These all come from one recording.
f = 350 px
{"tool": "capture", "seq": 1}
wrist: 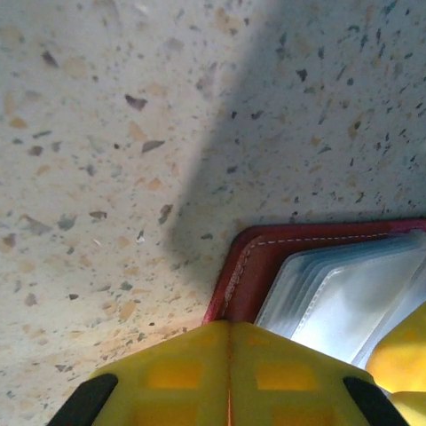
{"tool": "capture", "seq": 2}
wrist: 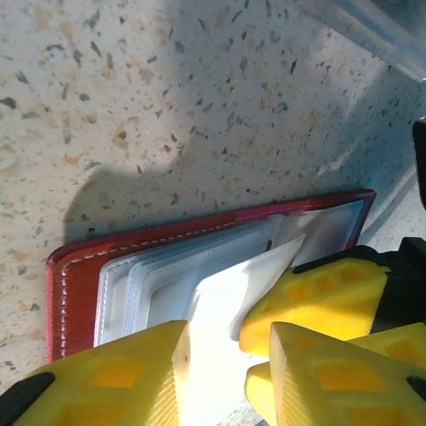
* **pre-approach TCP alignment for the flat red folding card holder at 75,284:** 1.4 in left, 0.8 in up
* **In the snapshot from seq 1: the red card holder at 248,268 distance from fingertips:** 1.0 in
